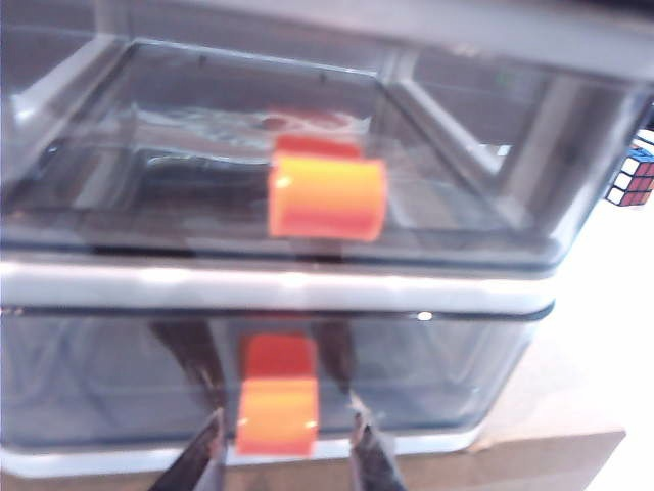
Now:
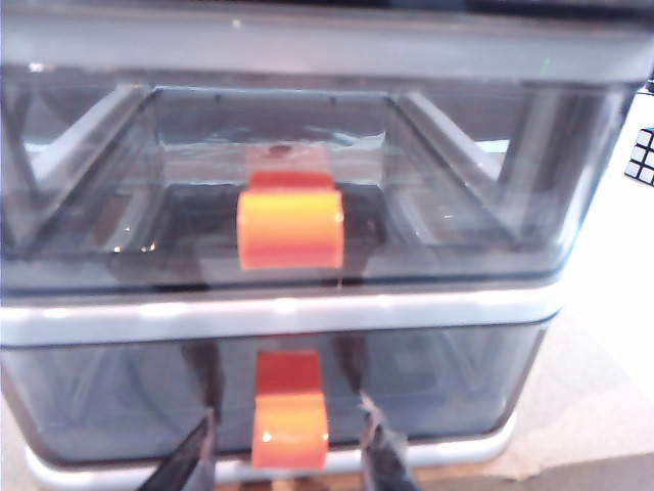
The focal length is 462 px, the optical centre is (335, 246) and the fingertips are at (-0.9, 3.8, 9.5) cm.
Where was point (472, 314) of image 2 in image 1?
[474, 301]
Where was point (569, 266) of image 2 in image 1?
[564, 263]
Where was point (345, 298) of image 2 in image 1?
[354, 276]
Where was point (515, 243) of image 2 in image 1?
[515, 235]
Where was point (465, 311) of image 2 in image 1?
[469, 298]
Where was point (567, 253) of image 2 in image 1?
[566, 248]
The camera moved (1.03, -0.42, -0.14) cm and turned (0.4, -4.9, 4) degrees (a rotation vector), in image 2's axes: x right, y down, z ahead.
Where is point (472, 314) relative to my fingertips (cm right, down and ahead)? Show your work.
Same point in image 1: (474, 301)
Lens distortion: small
Without the rotation = (474, 301) rotated by (-0.4, 4.9, -4) degrees = (522, 294)
Parallax in x = 522 − 472 = 50 px
Pixels from centre = 522 − 335 = 187 px
Depth = (focal length × move right − pixels from centre × move ahead) / parallax = (462 × 1.03 − 187 × (-0.14)) / 50 = (475.86 − (-26.18)) / 50 = 502.04 / 50 = 10.0 cm
Right of the camera = (x − centre x) × depth / focal length = (472 − 335) × 10.0 / 462 = 3.0 cm
Down from the camera = (y − centre y) × depth / focal length = (314 − 246) × 10.0 / 462 = 1.5 cm
From the fingertips = (right, down, depth) − fingertips = (3.0, 1.5, 10.0) − (-0.9, 3.8, 9.5) = (3.9, -2.3, 0.5) cm
Between the fingers? no
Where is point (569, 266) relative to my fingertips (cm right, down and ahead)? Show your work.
Same point in image 1: (564, 263)
Lens distortion: small
Without the rotation = (564, 263) rotated by (-0.4, 4.9, -4) degrees = (616, 249)
Parallax in x = 616 − 569 = 47 px
Pixels from centre = 616 − 335 = 281 px
Depth = (focal length × move right − pixels from centre × move ahead) / parallax = (462 × 1.03 − 281 × (-0.14)) / 47 = (475.86 − (-39.34)) / 47 = 515.2 / 47 = 11.0 cm
Right of the camera = (x − centre x) × depth / focal length = (569 − 335) × 11.0 / 462 = 5.6 cm
Down from the camera = (y − centre y) × depth / focal length = (266 − 246) × 11.0 / 462 = 0.5 cm
From the fingertips = (right, down, depth) − fingertips = (5.6, 0.5, 11.0) − (-0.9, 3.8, 9.5) = (6.5, -3.3, 1.5) cm
Between the fingers? no
